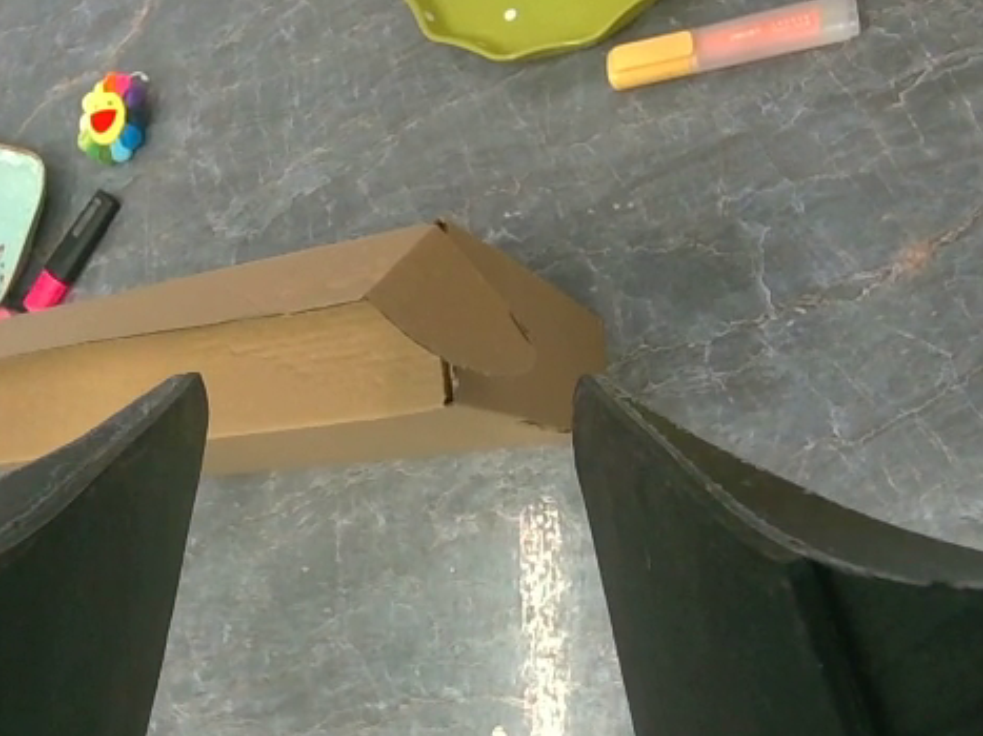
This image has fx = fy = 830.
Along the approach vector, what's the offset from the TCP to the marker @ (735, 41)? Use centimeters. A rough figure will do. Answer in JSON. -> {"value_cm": 27}
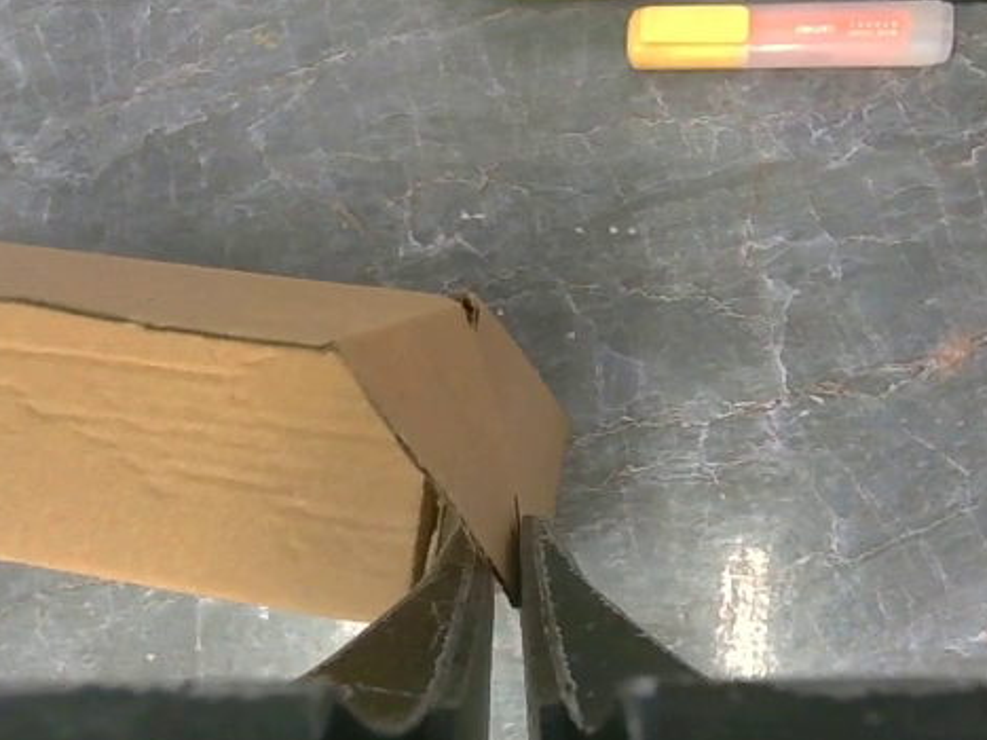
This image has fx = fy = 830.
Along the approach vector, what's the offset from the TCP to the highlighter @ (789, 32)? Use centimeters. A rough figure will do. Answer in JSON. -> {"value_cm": 23}
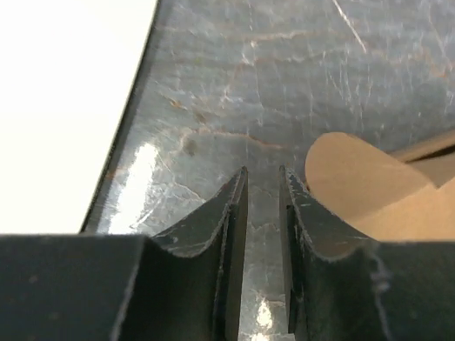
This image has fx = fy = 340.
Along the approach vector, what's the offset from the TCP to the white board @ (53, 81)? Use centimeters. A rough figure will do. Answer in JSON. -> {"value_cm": 10}
